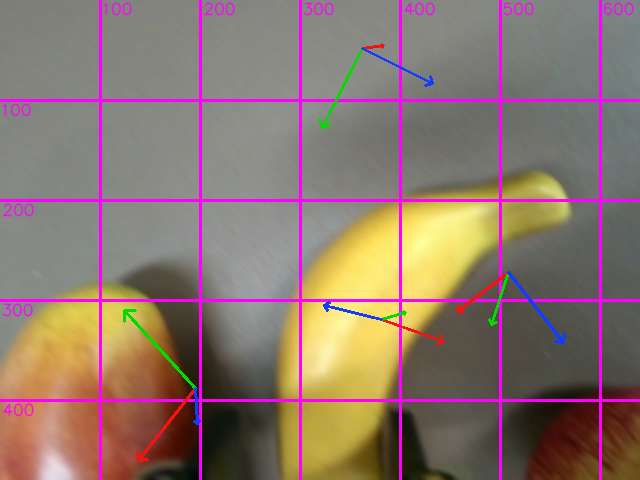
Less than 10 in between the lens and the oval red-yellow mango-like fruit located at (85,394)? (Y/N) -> Y
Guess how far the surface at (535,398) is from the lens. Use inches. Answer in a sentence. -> The camera is separated from the surface at (535,398) by 6.5 in.
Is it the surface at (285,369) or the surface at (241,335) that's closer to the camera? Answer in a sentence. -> Of the two, the surface at (285,369) and the surface at (241,335), the one nearest the camera is the surface at (285,369).
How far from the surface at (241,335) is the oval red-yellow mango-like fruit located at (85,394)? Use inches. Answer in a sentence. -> The actual distance between the oval red-yellow mango-like fruit located at (85,394) and the surface at (241,335) is close to 2.2 in.
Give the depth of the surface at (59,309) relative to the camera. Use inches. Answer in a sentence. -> From where the picture was taken, the surface at (59,309) is about 6.1 in away.
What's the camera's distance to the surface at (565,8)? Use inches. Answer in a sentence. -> The camera sees the surface at (565,8) at a depth of 6.3 in.
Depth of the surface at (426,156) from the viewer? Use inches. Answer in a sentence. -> The camera sees the surface at (426,156) at a depth of 6.7 in.
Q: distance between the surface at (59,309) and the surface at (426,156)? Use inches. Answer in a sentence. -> A string stretched from the surface at (59,309) to the surface at (426,156) would measure 4.8 in.
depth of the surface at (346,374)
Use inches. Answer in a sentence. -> Relative to the camera, the surface at (346,374) sits at a depth of 5.6 in.
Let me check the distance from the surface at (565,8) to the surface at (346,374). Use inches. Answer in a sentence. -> The surface at (565,8) and the surface at (346,374) are 5.1 in apart.
